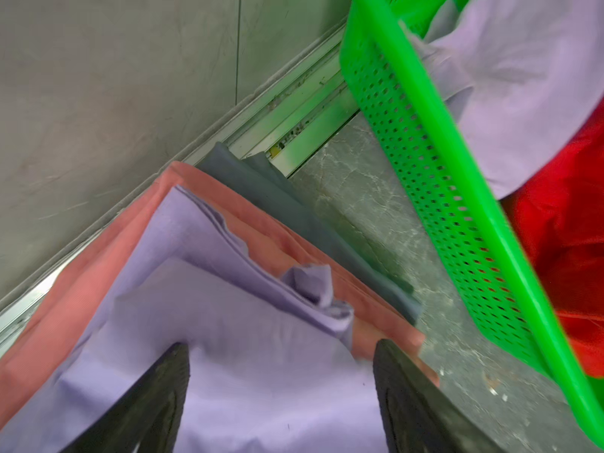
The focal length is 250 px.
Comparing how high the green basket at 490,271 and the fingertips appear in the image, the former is higher.
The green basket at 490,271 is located 166mm from the end effector's fingertips.
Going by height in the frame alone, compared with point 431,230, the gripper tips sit lower.
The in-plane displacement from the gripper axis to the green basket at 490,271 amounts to 145mm to the right and 22mm down.
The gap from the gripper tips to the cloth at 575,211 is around 260mm.
